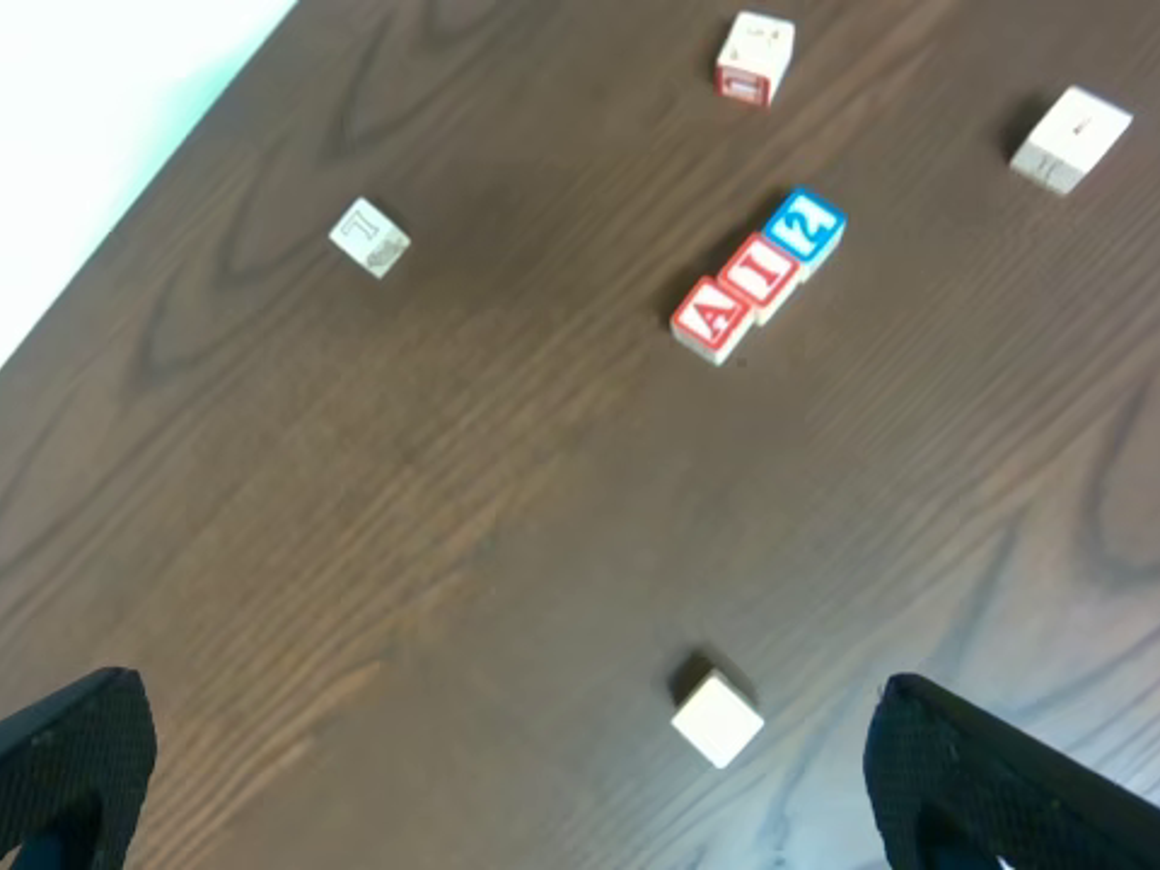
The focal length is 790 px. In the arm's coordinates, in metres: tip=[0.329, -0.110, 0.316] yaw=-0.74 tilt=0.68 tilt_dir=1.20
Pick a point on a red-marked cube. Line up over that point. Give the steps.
Red-marked cube: pixel (714, 317)
Going straight down, the gripper lands at: (673, 605)
Error right in the picture ~ 0.026 m
Error up in the picture ~ 0.141 m
Picture right, in the arm's axes = (cos(yaw), sin(yaw)) = (cos(-0.74), sin(-0.74)) = (0.738, -0.674)
Picture up, in the arm's axes = (-sin(yaw), cos(yaw)) = (0.674, 0.738)
Move = error right * picture right + error up * picture up = 0.026 * (0.738, -0.674) + 0.141 * (0.674, 0.738) = (0.114, 0.087) m
New position = tip + move = (0.329, -0.110) + (0.114, 0.087) = (0.443, -0.023) m
Length of the move = sqrt(0.114**2 + 0.087**2) = 0.143 m
Lined up to begin with (within 0.02 m)? 0.143 >= 0.02, so no
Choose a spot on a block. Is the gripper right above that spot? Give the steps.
Block: pixel (1083, 124)
Going straight down, the gripper lands at: (673, 605)
Error right in the picture ~ 0.193 m
Error up in the picture ~ 0.221 m
Picture right, in the arm's axes = (cos(yaw), sin(yaw)) = (cos(-0.74), sin(-0.74)) = (0.738, -0.674)
Picture up, in the arm's axes = (-sin(yaw), cos(yaw)) = (0.674, 0.738)
Move = error right * picture right + error up * picture up = 0.193 * (0.738, -0.674) + 0.221 * (0.674, 0.738) = (0.291, 0.033) m
New position = tip + move = (0.329, -0.110) + (0.291, 0.033) = (0.620, -0.077) m
Length of the move = sqrt(0.291**2 + 0.033**2) = 0.293 m
Lined up (within 0.02 m)? 0.293 >= 0.02, so no
